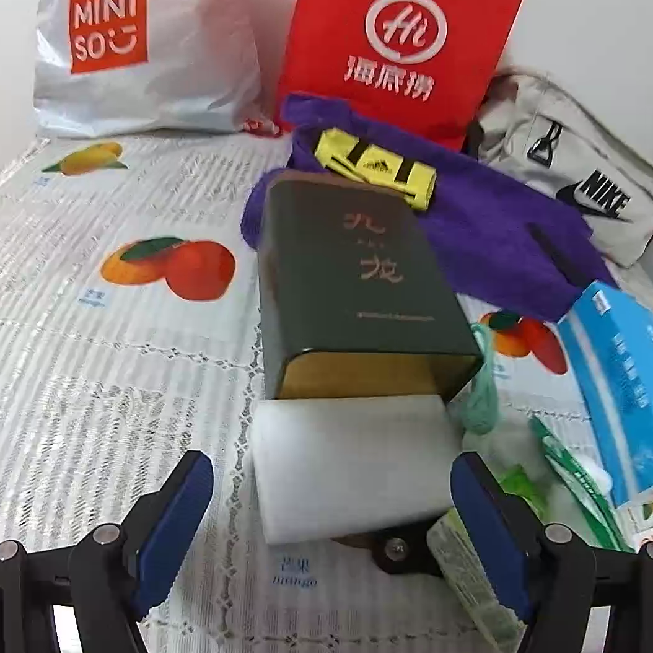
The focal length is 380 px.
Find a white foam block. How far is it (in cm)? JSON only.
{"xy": [339, 467], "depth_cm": 12.9}
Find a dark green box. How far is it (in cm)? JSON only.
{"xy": [360, 310], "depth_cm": 13.3}
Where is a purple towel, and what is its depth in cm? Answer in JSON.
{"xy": [481, 215], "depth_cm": 34.8}
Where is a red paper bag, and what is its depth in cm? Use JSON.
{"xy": [405, 33], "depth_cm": 27.9}
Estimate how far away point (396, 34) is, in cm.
28.1
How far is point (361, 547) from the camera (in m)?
0.141
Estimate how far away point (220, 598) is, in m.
0.116
